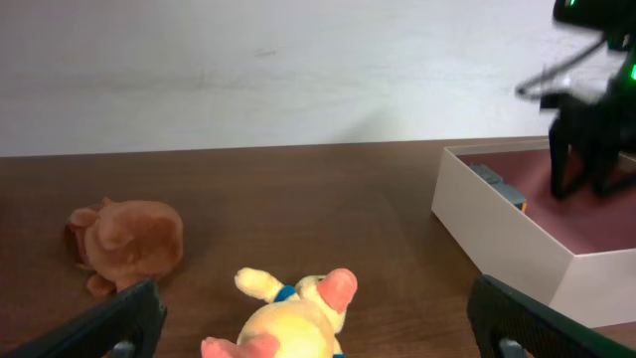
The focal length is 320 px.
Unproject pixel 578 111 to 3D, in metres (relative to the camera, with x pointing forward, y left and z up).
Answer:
(0.301, -0.245, 0.064)

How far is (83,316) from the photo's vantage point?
0.228 feet

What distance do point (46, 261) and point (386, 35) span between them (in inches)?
21.80

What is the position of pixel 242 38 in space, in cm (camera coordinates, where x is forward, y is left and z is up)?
(51.1, 12.2, 22.4)

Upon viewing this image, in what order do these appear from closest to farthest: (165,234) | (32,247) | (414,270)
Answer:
(165,234), (414,270), (32,247)

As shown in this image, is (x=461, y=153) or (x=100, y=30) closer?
(x=461, y=153)

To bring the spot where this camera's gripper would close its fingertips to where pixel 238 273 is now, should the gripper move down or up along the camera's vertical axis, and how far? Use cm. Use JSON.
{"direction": "down", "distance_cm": 3.9}

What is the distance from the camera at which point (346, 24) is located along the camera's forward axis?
0.516m

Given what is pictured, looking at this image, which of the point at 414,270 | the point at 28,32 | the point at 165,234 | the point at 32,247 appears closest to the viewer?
the point at 165,234

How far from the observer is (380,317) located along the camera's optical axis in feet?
0.942

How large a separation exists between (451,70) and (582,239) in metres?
0.337

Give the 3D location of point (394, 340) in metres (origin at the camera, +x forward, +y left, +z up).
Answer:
(0.268, -0.062, -0.135)

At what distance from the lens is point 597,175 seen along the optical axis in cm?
30.1

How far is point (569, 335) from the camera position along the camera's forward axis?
6.0 cm

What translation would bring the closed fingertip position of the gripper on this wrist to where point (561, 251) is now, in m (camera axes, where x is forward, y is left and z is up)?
(0.140, -0.180, -0.019)

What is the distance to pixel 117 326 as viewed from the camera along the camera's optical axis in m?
0.074

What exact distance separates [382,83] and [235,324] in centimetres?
45.3

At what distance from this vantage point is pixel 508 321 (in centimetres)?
7.7

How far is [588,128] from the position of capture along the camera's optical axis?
29.6cm

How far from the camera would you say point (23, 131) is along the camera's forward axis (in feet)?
1.794

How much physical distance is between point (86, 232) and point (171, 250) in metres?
0.073

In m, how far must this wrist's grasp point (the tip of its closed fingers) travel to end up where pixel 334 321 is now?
0.173

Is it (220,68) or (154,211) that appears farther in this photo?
(220,68)

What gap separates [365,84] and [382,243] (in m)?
0.309

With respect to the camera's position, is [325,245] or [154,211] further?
[325,245]

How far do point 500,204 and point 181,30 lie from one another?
1.639 feet

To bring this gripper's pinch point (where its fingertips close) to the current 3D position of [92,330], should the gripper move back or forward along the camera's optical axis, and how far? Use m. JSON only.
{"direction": "back", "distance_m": 0.029}
